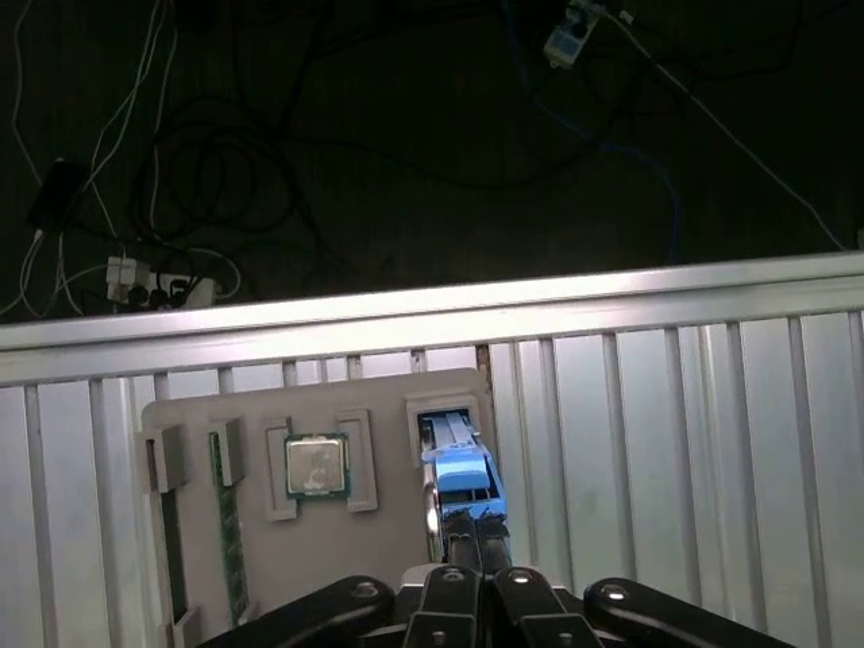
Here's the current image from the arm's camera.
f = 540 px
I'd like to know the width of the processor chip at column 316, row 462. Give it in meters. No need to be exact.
approximately 0.03 m
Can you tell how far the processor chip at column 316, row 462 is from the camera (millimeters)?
approximately 305 mm
